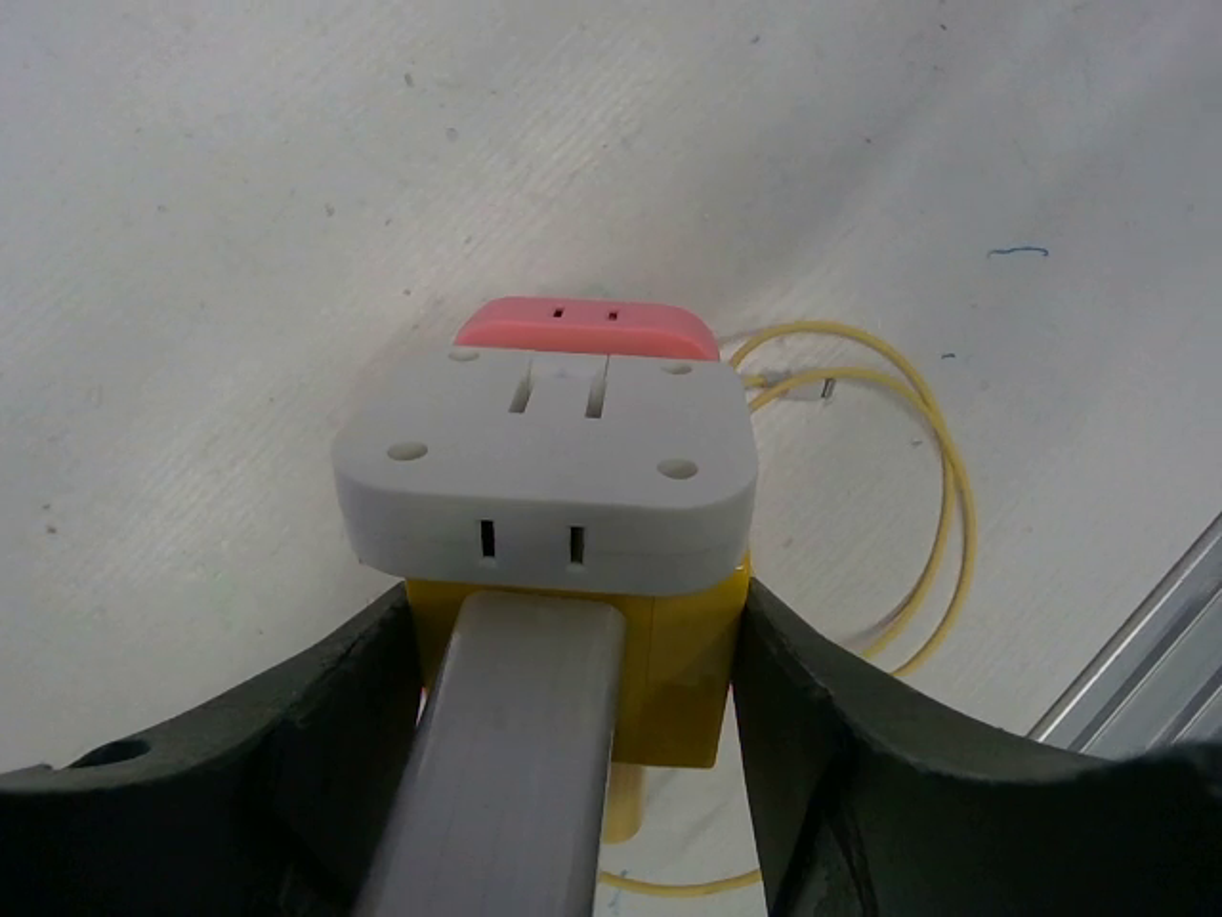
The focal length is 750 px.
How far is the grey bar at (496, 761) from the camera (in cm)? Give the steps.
Physical size ≈ 2.6 cm
Edge pixels: (411, 752), (606, 774)
Size in pixels = √((606 - 411)² + (774 - 752)²) = 196 px
Depth = focal length · physical size / size in pixels = 750 · 2.6 / 196 = 9.9 cm
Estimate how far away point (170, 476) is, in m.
0.21
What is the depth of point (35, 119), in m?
0.20
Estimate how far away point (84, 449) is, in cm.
20.6
